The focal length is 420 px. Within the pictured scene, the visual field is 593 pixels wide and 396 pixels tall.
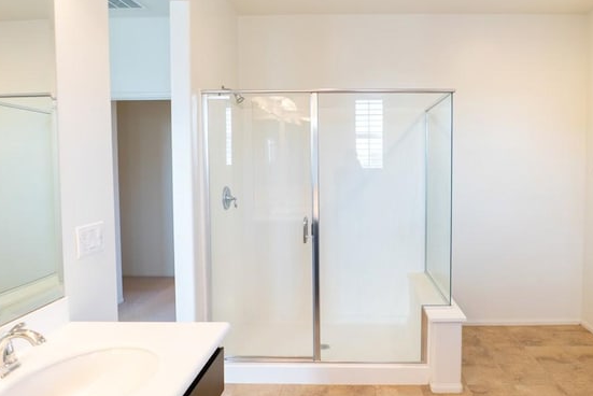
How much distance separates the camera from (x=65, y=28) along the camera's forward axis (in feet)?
4.74

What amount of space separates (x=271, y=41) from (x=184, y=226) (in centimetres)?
189

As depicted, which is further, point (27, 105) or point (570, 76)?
point (570, 76)

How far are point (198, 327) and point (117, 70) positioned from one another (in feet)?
9.32

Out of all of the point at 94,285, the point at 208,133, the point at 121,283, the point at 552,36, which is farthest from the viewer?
the point at 121,283

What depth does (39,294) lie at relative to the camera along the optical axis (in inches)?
53.3

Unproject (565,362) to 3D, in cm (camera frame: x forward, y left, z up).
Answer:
(282, -188, -114)

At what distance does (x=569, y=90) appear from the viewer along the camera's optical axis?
11.2 feet

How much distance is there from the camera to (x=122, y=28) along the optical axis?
3.49 m

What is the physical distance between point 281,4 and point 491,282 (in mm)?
2878

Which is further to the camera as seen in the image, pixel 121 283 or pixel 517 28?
pixel 121 283

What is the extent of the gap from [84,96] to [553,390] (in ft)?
9.65

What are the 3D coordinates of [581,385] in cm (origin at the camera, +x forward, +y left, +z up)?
(251, -177, -117)

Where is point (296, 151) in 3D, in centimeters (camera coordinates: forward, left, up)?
(342, 0, 38)

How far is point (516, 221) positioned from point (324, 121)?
72.2 inches

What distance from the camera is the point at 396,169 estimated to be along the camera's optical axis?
3.45m

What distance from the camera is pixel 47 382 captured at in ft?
3.72

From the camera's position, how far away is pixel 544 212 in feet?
11.4

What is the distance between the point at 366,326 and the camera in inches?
131

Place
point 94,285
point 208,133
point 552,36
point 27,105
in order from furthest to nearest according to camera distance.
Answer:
point 552,36
point 208,133
point 94,285
point 27,105

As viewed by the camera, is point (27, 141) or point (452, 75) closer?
point (27, 141)

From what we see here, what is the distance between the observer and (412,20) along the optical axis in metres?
3.49

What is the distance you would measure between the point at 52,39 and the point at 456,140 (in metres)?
3.00
